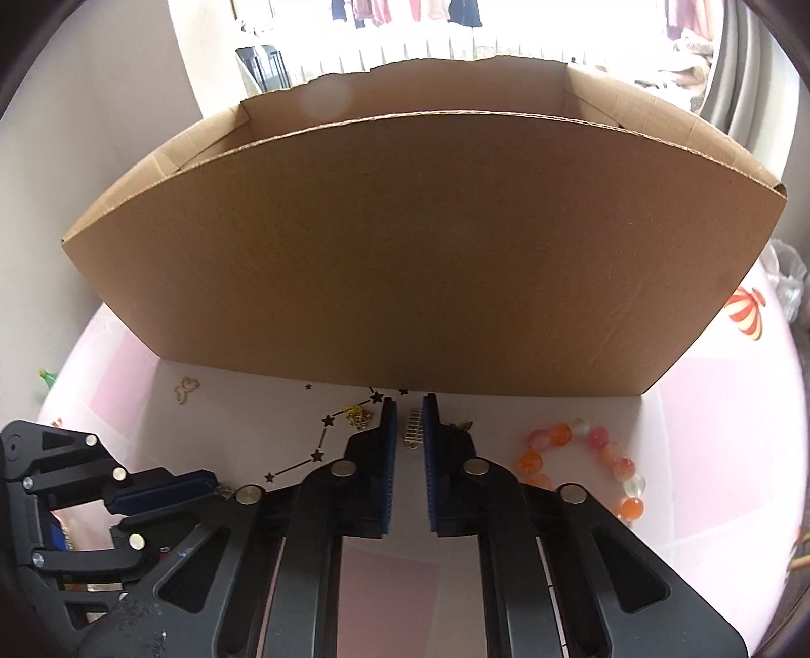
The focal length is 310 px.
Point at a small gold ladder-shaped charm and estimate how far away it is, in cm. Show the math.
Position in the image: (414, 430)
Edge pixels: (411, 449), (415, 408)
Apparent size = sqrt((415 - 411)**2 + (449 - 408)**2) = 41 px
Physical size ~ 1.7 cm
Depth = focal length * physical size / apparent size = 310 * 1.7 / 41 = 12.9 cm
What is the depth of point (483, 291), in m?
0.08
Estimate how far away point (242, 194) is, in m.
0.06
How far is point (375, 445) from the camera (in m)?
0.09
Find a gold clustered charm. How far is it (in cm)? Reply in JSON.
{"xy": [358, 418], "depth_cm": 12.8}
